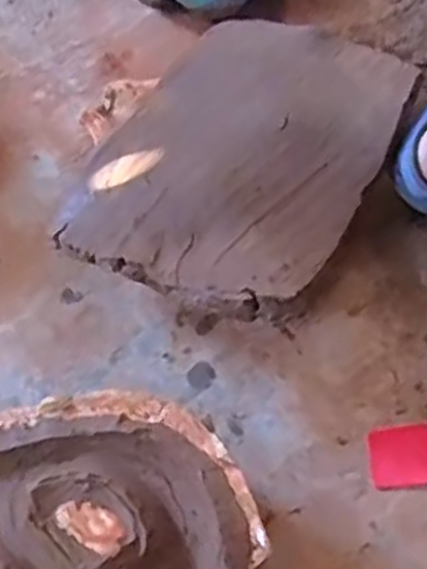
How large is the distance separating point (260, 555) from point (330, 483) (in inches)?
4.12

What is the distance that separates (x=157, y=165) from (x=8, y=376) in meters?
0.220

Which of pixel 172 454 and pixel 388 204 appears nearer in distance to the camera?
pixel 172 454

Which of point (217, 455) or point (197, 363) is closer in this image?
point (217, 455)

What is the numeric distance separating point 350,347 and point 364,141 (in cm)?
17.7

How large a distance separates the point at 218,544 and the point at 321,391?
164 mm

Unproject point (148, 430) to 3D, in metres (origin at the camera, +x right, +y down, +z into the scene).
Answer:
(-0.047, 0.105, 0.577)

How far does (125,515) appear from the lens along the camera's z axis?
0.545 m

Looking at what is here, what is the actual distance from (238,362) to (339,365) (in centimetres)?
8.3

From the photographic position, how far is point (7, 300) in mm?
709

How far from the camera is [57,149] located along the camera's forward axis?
794mm

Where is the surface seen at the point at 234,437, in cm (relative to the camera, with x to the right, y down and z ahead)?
(1.7, 12.1, 63.3)

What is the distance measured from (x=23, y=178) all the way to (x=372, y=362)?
1.231 feet

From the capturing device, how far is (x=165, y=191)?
26.44 inches

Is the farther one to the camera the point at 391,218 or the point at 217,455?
the point at 391,218

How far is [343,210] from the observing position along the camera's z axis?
65.9cm

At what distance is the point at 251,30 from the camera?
743 mm

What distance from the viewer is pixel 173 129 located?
27.29 inches

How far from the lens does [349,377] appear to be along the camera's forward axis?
2.132 ft

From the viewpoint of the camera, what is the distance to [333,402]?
25.35 inches

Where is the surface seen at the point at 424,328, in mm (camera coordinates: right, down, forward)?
(176, 37, 671)
